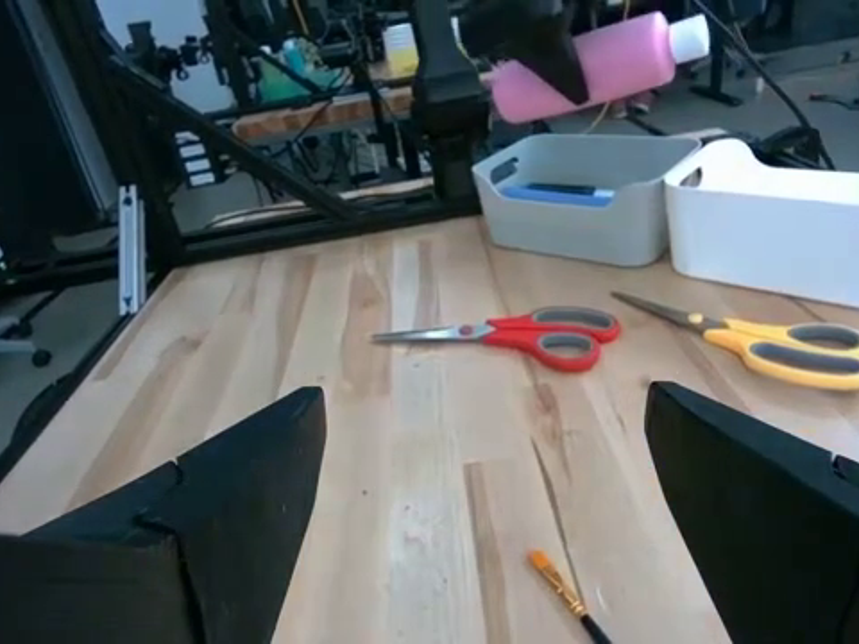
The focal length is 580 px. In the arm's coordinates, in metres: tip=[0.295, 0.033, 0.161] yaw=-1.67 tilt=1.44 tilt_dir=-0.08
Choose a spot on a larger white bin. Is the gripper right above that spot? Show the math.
Larger white bin: pixel (824, 215)
Spot straight below the gripper: below the picture
Error right in the picture ≈ 0.235 m
Error up in the picture ≈ 0.295 m
Picture right, in the arm's axes = (cos(yaw), sin(yaw)) = (cos(-1.67), sin(-1.67)) = (-0.099, -0.995)
Picture up, in the arm's axes = (-sin(yaw), cos(yaw)) = (0.995, -0.099)
Move = error right × picture right + error up × picture up = 0.235 × (-0.099, -0.995) + 0.295 × (0.995, -0.099) = (0.270, -0.263) m
New position = tip + move = (0.295, 0.033) + (0.270, -0.263) = (0.565, -0.230) m
Length of the move = √(0.270² + (-0.263)²) = 0.377 m
Lined up (within 0.02 m)? 0.377 ≥ 0.02, so no
